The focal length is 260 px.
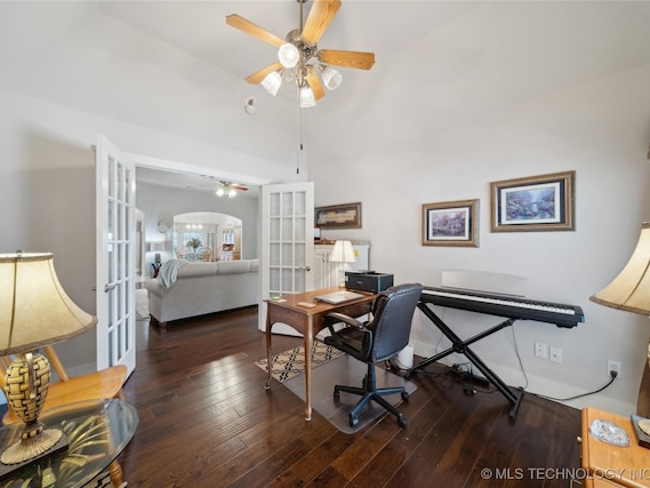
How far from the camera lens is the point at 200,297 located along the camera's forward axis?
4.14 m

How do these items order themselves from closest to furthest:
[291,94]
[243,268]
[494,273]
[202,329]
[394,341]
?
[394,341] < [494,273] < [291,94] < [202,329] < [243,268]

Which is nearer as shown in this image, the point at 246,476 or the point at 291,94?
the point at 246,476

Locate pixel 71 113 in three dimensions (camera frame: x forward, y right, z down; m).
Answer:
(2.33, -2.29, -1.17)

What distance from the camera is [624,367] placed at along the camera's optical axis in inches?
73.3

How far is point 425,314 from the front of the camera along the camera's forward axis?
2585mm

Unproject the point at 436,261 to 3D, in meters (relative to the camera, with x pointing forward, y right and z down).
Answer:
(2.77, 1.19, 0.18)

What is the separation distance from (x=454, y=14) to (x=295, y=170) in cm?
270

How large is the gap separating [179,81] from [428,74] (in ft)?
7.76

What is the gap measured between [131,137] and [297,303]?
242 centimetres

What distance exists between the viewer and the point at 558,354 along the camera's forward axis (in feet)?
6.87

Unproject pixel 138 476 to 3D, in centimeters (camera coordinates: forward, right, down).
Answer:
(141, -102, 126)

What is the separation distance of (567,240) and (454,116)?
1486 mm

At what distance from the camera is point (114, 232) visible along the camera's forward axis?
7.22 ft

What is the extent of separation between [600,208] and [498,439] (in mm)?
1808

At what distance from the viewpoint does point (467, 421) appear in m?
1.87

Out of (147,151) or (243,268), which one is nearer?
(147,151)

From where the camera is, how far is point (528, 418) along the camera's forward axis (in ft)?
6.23

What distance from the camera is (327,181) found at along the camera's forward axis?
3.90 m

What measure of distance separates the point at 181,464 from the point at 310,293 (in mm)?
1471

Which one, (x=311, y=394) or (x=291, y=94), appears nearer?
(x=311, y=394)

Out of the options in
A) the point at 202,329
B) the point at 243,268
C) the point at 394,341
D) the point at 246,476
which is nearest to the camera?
the point at 246,476

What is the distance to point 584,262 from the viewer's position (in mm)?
1994
